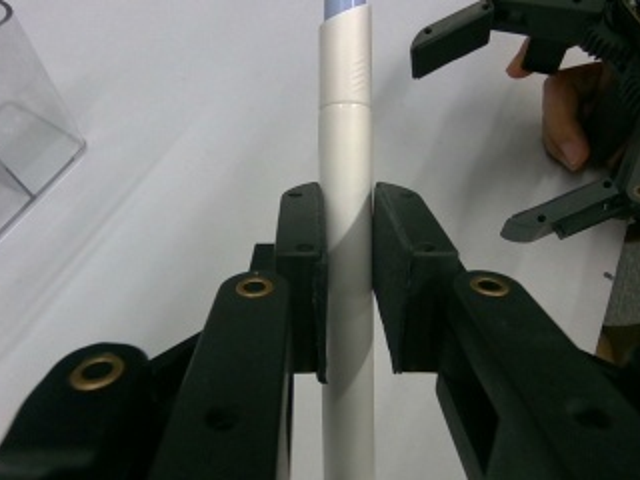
what depth is the surface at [151, 87] at
Options: 5 inches | 2 inches | 11 inches
11 inches
Say whether the surface at [269, 325] sits closer to the lens than the pen near [347, 121] does.
Options: Yes | No
Yes
Nearer to camera: the surface at [95, 327], or the surface at [503, 213]?
Options: the surface at [503, 213] | the surface at [95, 327]
the surface at [95, 327]
I'm wondering how far the surface at [269, 325] is from the pen near [347, 121].
Options: 2 inches | 4 inches
2 inches
How much distance separates the camera from the surface at [127, 239]?
Options: 14 inches | 9 inches | 6 inches
9 inches
How much distance separates the camera from the surface at [187, 195]?
Options: 14 inches | 32 inches | 10 inches | 21 inches
10 inches
distance camera the surface at [181, 25]
Options: 23 inches | 3 inches | 6 inches | 11 inches
11 inches
Roughly how far is the surface at [181, 25] from the surface at [187, 195] in the actual scene?
Options: 9 inches | 3 inches | 5 inches | 2 inches
5 inches
